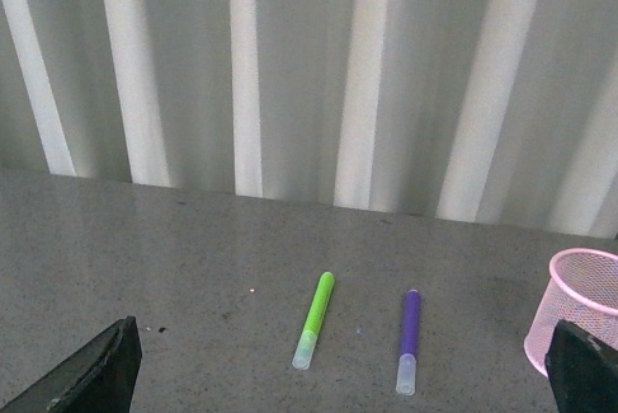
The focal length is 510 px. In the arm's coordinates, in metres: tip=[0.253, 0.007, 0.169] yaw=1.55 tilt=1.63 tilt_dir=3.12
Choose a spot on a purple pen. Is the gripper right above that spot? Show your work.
Purple pen: pixel (407, 366)
Going straight down, the gripper lands: below the image
Gap right in the image ≈ 0.103 m
Gap up in the image ≈ 0.272 m
Image right, in the arm's axes = (cos(yaw), sin(yaw)) = (cos(1.55), sin(1.55)) = (0.021, 1.000)
Image up, in the arm's axes = (-sin(yaw), cos(yaw)) = (-1.000, 0.021)
Move = gap right × image right + gap up × image up = 0.103 × (0.021, 1.000) + 0.272 × (-1.000, 0.021) = (-0.270, 0.109) m
Goal = tip + move = (0.253, 0.007) + (-0.270, 0.109) = (-0.017, 0.116) m
Distance to move = √((-0.270)² + 0.109²) = 0.291 m
Lined up (within 0.02 m)? 0.291 ≥ 0.02, so no
